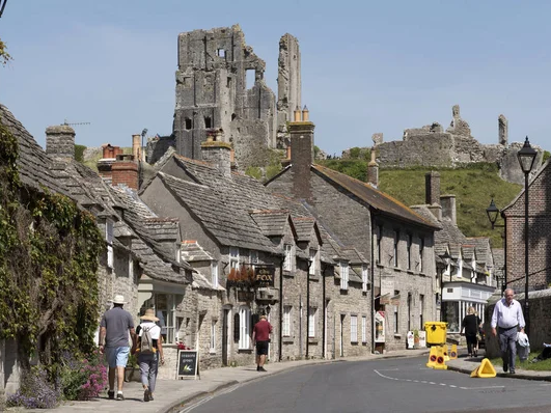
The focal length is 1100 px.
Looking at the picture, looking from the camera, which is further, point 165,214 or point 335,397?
point 165,214

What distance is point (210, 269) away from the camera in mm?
34986

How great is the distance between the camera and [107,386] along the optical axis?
20213 millimetres

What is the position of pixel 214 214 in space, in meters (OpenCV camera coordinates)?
(-2.11, 0.27, 37.95)

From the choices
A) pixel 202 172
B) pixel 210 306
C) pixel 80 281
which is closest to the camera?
pixel 80 281

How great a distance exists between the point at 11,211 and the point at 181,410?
4.04 meters

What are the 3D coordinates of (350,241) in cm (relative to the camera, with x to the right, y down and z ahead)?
(352, 164, 5193)

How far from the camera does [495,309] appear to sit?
2242cm

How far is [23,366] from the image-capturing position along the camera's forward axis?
17.1m

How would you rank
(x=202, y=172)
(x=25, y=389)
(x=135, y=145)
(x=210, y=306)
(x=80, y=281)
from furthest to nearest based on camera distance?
(x=135, y=145) → (x=202, y=172) → (x=210, y=306) → (x=80, y=281) → (x=25, y=389)

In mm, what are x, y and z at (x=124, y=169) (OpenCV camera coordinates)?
(-5073, -1234, 36840)

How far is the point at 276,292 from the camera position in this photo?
3872 centimetres

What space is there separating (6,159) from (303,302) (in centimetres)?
2767

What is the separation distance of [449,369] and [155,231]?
9.84 meters

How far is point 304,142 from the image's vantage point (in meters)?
52.2

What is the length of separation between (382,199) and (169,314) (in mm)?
29375

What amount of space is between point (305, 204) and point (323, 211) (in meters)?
0.90

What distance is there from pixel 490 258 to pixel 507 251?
3213 cm

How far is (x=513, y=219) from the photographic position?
41.0m

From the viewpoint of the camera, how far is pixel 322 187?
174 ft

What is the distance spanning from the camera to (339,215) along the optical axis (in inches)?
2059

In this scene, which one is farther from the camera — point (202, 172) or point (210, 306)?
point (202, 172)

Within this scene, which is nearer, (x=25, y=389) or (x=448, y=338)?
(x=25, y=389)
